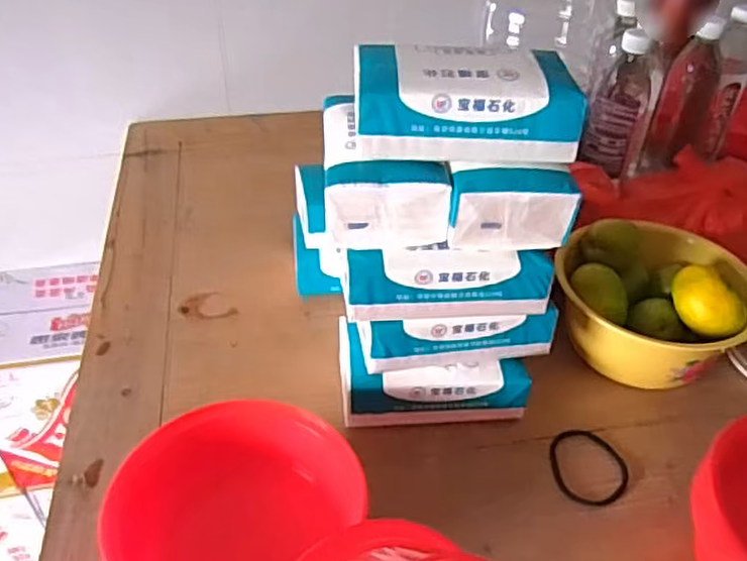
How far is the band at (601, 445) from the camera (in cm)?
57.9
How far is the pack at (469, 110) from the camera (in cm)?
50.6
